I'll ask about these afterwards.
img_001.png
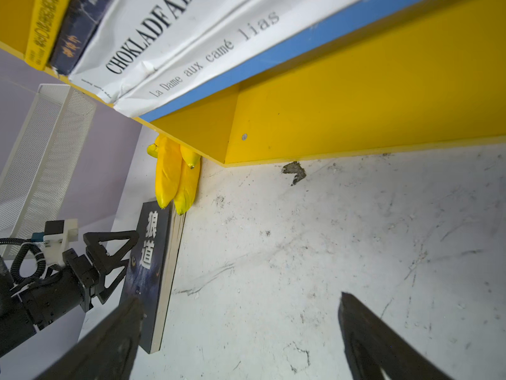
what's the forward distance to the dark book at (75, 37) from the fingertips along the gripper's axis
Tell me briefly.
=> I'd say 94 mm.
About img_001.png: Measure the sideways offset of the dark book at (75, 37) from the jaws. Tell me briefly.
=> Something like 102 mm left.
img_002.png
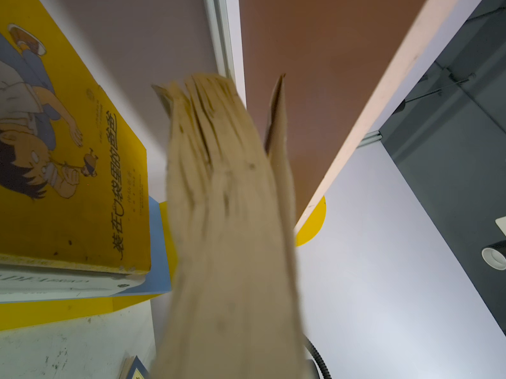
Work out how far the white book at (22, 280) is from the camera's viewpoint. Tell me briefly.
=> Close to 141 mm.
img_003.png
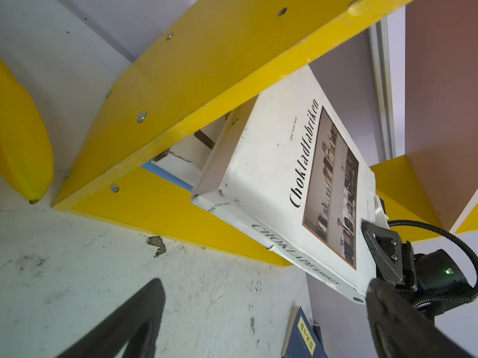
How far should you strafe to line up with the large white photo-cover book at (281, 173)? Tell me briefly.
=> It comes to 9 mm right.
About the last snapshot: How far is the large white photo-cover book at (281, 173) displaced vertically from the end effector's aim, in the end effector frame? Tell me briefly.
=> Estimate: 24 mm up.
